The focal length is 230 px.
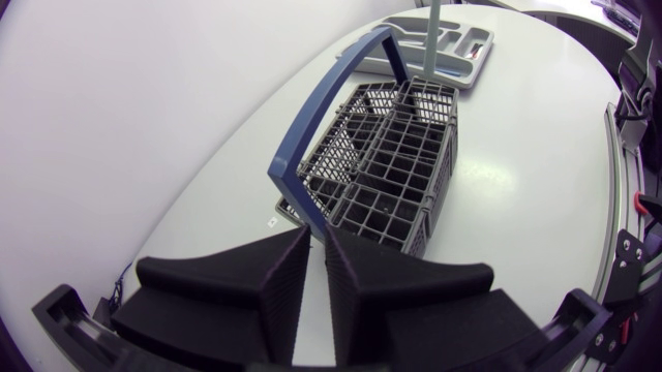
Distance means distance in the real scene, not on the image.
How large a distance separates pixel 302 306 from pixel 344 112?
0.881 feet

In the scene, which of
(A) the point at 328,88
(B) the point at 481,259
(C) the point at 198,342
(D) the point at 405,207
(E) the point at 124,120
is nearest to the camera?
(C) the point at 198,342

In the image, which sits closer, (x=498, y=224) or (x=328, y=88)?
(x=328, y=88)

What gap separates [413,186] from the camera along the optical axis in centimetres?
20.0

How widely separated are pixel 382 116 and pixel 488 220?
0.20 meters

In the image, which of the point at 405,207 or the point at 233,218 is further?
the point at 233,218

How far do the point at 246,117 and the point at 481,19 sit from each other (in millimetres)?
861

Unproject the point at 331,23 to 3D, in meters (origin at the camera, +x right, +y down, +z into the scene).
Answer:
(0.039, -0.560, 0.779)

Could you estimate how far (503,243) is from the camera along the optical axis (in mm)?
216

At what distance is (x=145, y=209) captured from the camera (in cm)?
55.8

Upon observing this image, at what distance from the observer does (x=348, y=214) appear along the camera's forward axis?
20.6cm

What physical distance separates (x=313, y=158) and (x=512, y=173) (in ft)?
0.94

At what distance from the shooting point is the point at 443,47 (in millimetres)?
463

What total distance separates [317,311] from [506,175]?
329 millimetres

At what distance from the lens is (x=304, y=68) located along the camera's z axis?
0.74 metres

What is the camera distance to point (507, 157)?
27.4 cm

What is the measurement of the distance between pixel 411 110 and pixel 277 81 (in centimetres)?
58.2

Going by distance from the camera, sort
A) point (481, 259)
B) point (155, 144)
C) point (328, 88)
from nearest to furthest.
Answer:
point (328, 88) < point (481, 259) < point (155, 144)

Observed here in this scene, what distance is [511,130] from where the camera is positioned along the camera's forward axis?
0.29 m

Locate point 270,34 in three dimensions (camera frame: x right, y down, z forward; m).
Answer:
(-0.163, -0.429, 0.651)

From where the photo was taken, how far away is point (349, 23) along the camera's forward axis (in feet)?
2.73

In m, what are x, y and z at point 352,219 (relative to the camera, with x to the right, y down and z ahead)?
(0.028, 0.046, 0.207)

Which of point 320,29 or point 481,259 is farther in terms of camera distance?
point 320,29
